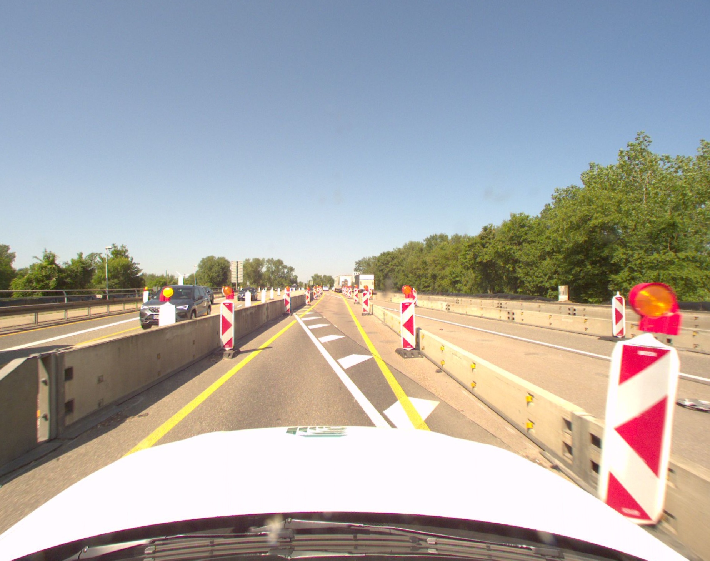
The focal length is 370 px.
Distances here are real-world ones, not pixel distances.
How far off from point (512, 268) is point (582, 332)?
2917cm

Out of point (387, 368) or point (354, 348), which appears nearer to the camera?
point (387, 368)

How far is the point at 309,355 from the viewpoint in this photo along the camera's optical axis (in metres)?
8.34

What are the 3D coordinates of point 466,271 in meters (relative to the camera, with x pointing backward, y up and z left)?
(-53.63, 1.16, -14.93)

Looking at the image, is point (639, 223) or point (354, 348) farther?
point (639, 223)

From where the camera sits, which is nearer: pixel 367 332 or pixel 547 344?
pixel 547 344

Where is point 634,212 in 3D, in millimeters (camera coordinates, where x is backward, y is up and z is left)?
(-28675, 4644, -19170)

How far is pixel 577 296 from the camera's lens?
1316 inches

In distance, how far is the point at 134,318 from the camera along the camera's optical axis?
1700cm

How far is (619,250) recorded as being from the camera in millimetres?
28859

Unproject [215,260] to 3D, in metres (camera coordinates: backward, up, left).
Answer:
(-72.56, 3.91, 28.46)

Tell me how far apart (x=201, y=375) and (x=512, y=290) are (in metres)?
40.6

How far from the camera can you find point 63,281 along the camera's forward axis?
22670 millimetres

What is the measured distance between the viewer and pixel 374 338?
36.4 ft

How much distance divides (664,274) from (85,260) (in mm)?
38223

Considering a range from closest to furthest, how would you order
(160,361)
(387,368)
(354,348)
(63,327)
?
1. (160,361)
2. (387,368)
3. (354,348)
4. (63,327)

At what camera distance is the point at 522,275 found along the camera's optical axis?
38452mm

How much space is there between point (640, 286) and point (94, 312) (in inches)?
1372

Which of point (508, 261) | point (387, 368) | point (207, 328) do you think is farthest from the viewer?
point (508, 261)

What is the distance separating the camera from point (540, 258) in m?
39.5

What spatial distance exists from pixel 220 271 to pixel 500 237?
51456 millimetres

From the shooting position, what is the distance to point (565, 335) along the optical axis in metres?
12.1

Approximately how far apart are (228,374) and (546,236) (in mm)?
40169
